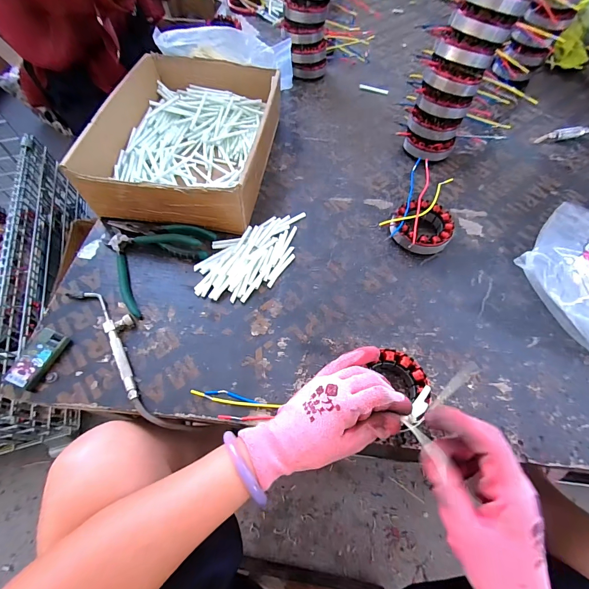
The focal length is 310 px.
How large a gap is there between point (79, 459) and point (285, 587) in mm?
656

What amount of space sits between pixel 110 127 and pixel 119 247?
0.641 feet

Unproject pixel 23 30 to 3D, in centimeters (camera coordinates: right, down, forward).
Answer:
(-59.9, -58.5, 69.7)

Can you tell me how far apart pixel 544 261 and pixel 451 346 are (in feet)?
0.50

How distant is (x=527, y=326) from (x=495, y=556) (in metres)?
0.29

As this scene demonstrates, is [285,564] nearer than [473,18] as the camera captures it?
No

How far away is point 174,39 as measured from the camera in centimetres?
53.3

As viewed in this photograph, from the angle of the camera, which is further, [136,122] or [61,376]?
[136,122]

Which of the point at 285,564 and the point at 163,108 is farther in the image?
the point at 285,564

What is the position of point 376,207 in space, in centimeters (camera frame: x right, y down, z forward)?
(13.3, -14.2, 51.1)

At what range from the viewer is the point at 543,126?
24.61 inches

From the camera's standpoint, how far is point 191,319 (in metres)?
0.40

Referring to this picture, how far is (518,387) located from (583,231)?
28.8 centimetres

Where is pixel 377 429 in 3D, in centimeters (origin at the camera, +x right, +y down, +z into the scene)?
(7.7, 12.6, 29.3)

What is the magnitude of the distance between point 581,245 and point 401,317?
27.1 cm

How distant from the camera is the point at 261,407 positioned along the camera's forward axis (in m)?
0.35

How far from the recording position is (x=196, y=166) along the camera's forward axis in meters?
0.53

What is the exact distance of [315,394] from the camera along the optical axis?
0.989 feet

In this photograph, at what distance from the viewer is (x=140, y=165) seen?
1.639 ft

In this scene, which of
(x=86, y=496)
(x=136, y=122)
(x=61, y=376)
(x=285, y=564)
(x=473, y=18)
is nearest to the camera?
(x=86, y=496)

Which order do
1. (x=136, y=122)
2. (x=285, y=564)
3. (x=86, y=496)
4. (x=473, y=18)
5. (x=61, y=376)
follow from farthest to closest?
(x=285, y=564)
(x=136, y=122)
(x=473, y=18)
(x=61, y=376)
(x=86, y=496)

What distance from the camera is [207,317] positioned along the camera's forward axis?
0.41 metres

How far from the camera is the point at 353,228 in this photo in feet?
1.59
